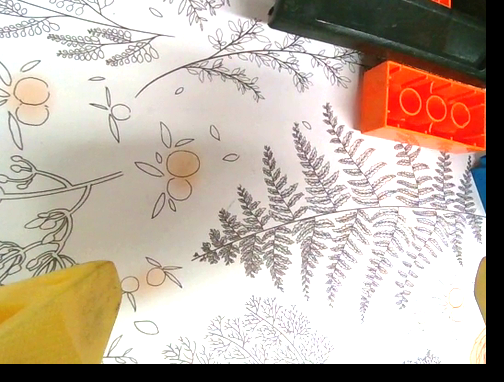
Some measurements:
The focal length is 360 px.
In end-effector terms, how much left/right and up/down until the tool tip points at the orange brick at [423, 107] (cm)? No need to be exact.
right by 6 cm, up by 1 cm
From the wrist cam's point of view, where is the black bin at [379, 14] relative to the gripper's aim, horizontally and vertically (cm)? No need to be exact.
right by 3 cm, up by 6 cm
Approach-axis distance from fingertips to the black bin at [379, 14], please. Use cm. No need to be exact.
roughly 8 cm
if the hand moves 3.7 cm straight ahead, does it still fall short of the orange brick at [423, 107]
yep
